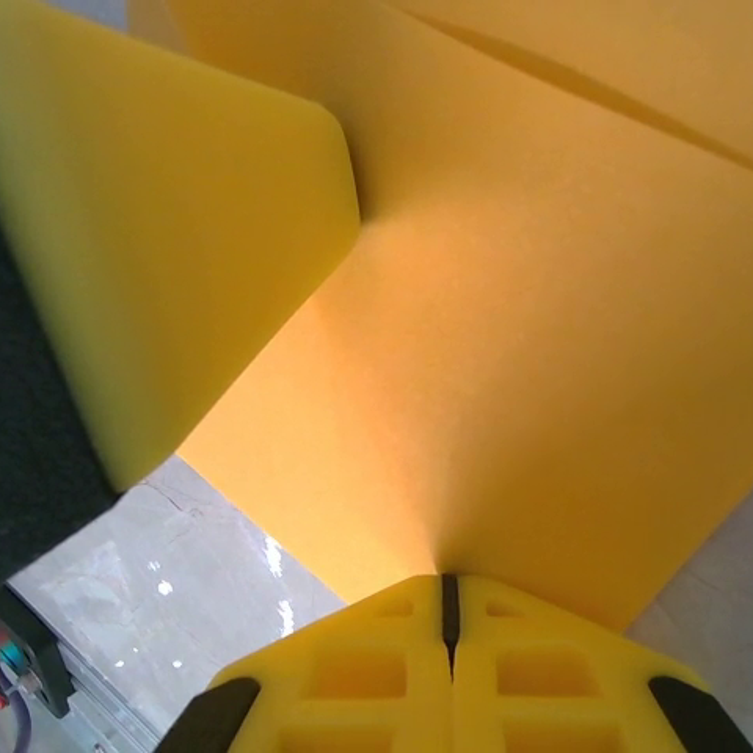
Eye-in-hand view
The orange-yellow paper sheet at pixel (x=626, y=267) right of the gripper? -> Yep.
